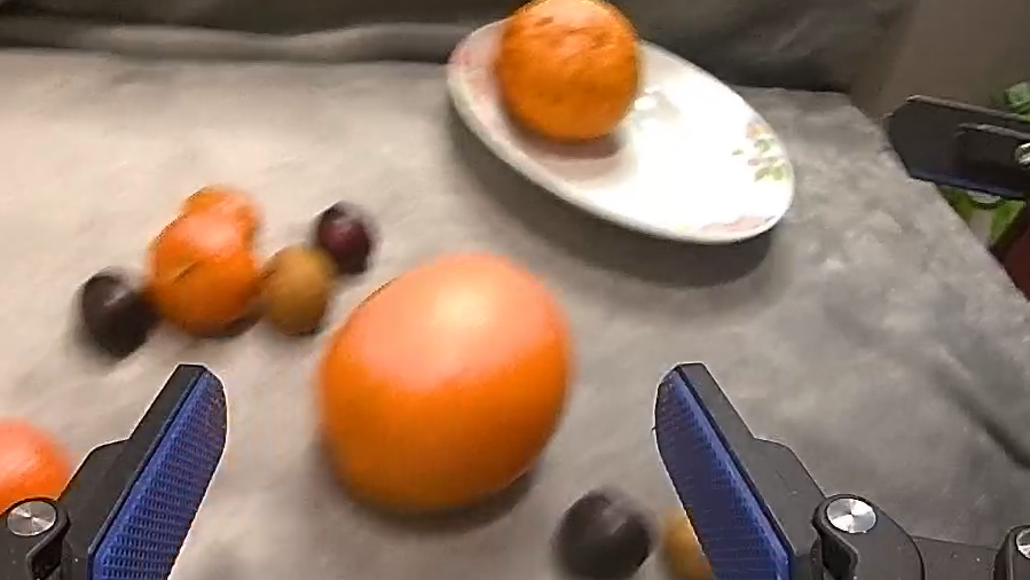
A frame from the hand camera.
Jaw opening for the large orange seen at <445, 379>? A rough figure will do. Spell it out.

Seven centimetres.

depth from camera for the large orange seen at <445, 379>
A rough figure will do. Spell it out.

Sixteen centimetres.

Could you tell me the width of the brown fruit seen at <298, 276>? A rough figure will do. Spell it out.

Two centimetres.

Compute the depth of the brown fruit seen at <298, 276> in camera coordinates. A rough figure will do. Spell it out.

Twenty-two centimetres.

